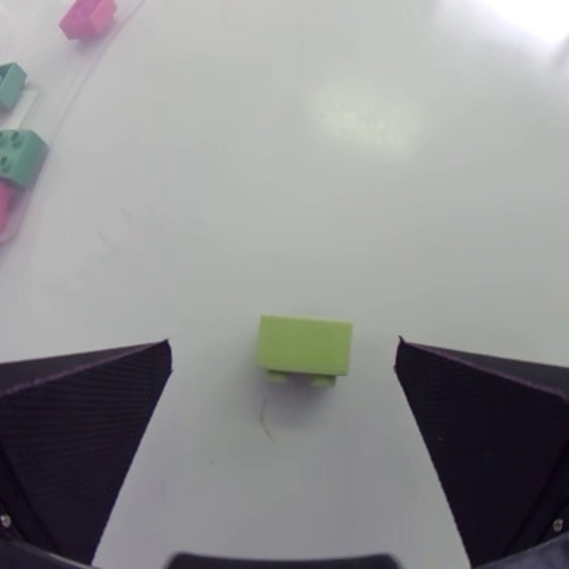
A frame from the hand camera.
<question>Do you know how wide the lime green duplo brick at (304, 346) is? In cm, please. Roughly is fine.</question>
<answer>2 centimetres, roughly.</answer>
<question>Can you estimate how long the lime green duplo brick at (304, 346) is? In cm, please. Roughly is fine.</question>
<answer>It comes to about 3 centimetres.</answer>
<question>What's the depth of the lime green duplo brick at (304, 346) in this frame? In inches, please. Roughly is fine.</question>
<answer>Its depth is about 5 inches.</answer>
